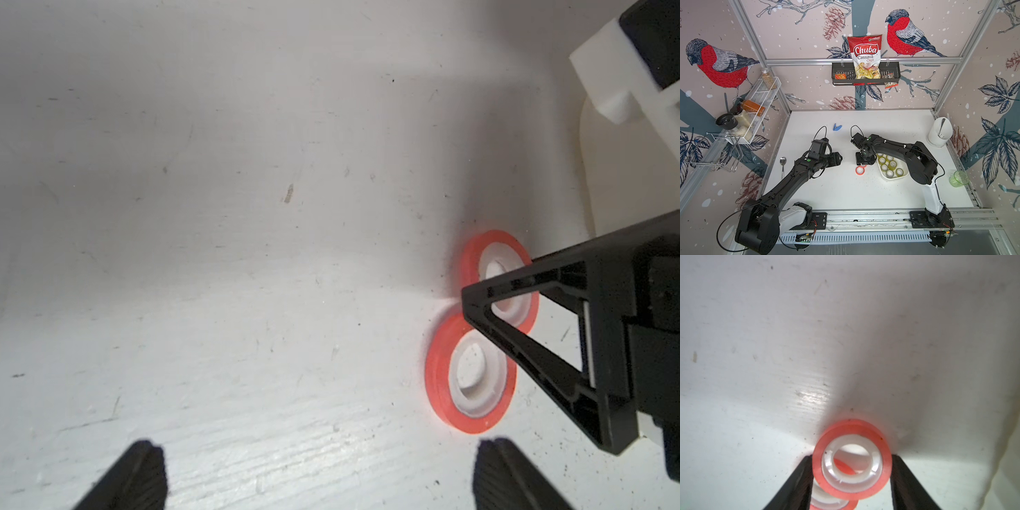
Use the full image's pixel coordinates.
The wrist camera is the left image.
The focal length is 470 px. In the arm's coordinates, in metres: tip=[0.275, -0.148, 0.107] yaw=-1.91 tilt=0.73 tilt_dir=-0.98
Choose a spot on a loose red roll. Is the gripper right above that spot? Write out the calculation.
Loose red roll: at (469, 374)
Where the gripper would land: (207, 358)
Offset right in the picture ≈ 0.132 m
Offset up in the picture ≈ -0.021 m
Picture right, in the arm's axes = (cos(yaw), sin(yaw)) = (cos(-1.91), sin(-1.91)) = (-0.333, -0.943)
Picture up, in the arm's axes = (-sin(yaw), cos(yaw)) = (0.943, -0.333)
Move = offset right × picture right + offset up × picture up = 0.132 × (-0.333, -0.943) + (-0.021) × (0.943, -0.333) = (-0.064, -0.117) m
New position = tip + move = (0.275, -0.148) + (-0.064, -0.117) = (0.211, -0.265) m
Length of the move = √((-0.064)² + (-0.117)²) = 0.133 m
Lined up (within 0.02 m)? 0.133 ≥ 0.02, so no
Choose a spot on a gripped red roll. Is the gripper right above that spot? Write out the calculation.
Gripped red roll: at (498, 256)
Where the gripper would land: (207, 358)
Offset right in the picture ≈ 0.147 m
Offset up in the picture ≈ 0.034 m
Picture right, in the arm's axes = (cos(yaw), sin(yaw)) = (cos(-1.91), sin(-1.91)) = (-0.333, -0.943)
Picture up, in the arm's axes = (-sin(yaw), cos(yaw)) = (0.943, -0.333)
Move = offset right × picture right + offset up × picture up = 0.147 × (-0.333, -0.943) + 0.034 × (0.943, -0.333) = (-0.017, -0.150) m
New position = tip + move = (0.275, -0.148) + (-0.017, -0.150) = (0.258, -0.298) m
Length of the move = √((-0.017)² + (-0.150)²) = 0.151 m
Lined up (within 0.02 m)? 0.151 ≥ 0.02, so no
